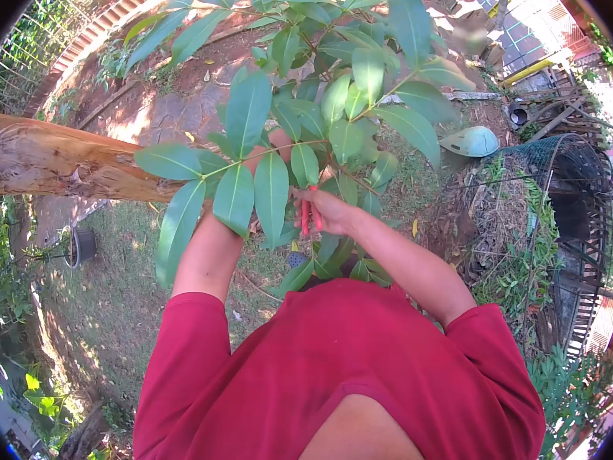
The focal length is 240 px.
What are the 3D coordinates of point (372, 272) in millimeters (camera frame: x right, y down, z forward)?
(160, 103, 553)

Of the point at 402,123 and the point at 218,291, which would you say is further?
the point at 218,291

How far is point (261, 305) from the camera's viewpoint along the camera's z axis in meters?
1.55

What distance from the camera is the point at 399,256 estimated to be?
15.03 inches

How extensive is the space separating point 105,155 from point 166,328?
0.43 meters

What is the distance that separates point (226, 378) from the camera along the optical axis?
0.21 metres

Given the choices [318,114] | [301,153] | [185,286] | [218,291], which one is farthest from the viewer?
[318,114]

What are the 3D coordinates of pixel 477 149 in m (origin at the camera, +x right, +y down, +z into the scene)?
(1.056, -0.506, 1.116)

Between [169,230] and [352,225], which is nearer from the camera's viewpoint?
[169,230]

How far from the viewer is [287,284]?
2.335 feet

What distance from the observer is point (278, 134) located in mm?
454

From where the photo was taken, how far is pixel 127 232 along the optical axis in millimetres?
1531

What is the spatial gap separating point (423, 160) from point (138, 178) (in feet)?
5.20

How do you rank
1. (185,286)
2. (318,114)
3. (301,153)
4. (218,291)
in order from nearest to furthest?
(185,286)
(218,291)
(301,153)
(318,114)

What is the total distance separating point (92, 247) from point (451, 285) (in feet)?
8.24

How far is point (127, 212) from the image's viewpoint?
1503 mm

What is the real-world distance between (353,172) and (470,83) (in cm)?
32.0

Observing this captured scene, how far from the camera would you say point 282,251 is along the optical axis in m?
1.49

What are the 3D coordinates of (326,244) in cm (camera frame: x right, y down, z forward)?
(4.3, 3.1, 51.8)

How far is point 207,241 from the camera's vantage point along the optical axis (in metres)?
0.30

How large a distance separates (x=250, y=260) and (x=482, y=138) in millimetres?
1700

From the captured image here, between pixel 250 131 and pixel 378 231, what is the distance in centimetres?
26.7

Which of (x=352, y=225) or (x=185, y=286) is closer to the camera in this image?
(x=185, y=286)
